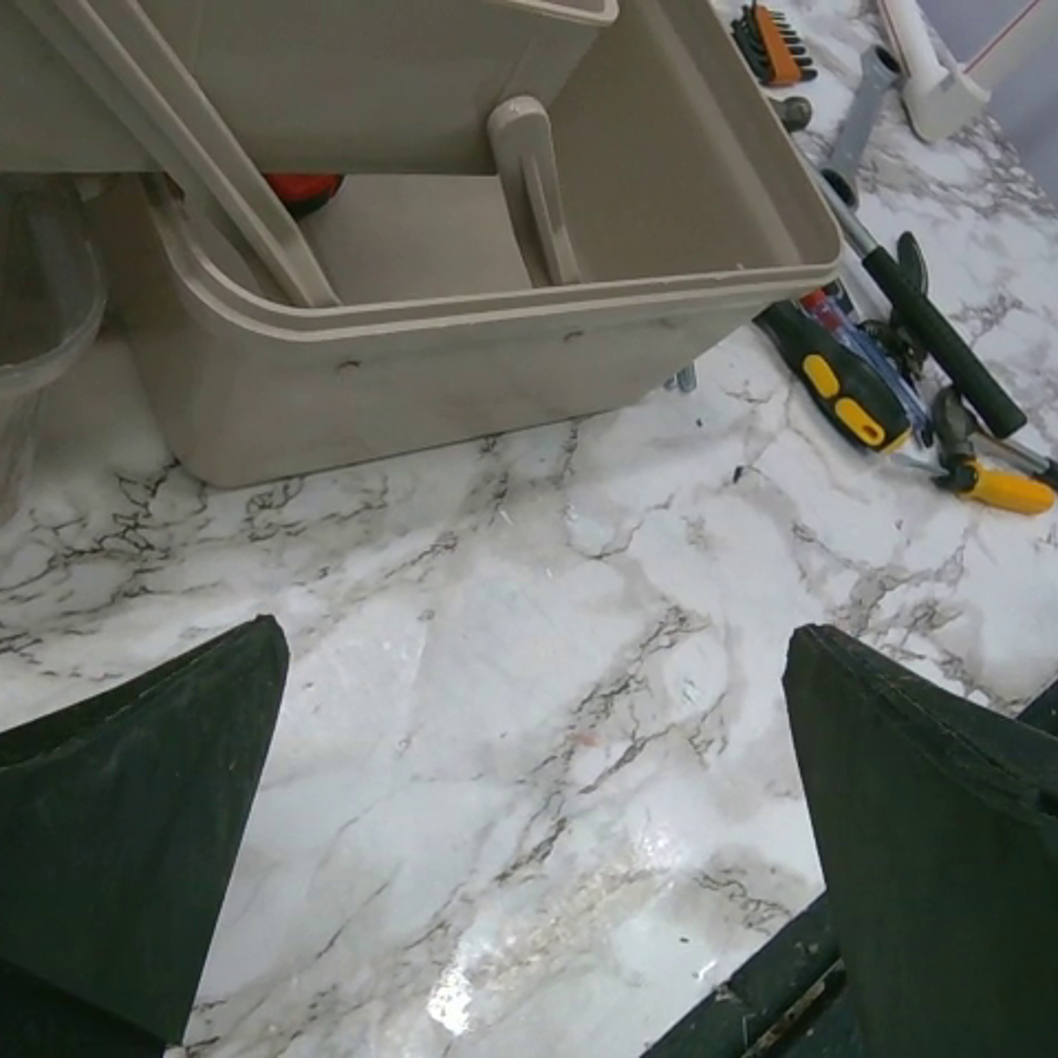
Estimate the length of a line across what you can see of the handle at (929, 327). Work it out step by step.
Physical size ≈ 12.6 cm
Endpoints: (868, 253), (1014, 430)
Size in pixels = √((1014 − 868)² + (430 − 253)²) = 229 px
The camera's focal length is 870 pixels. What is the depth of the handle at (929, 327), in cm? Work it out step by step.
Depth = focal length × physical size / size in pixels = 870 × 12.6 / 229 = 47.9 cm
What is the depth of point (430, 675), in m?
0.28
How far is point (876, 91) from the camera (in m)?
0.60
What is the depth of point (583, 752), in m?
0.29
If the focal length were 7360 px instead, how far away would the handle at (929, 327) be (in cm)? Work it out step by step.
Depth = focal length × physical size / size in pixels = 7360 × 12.6 / 229 = 405.0 cm
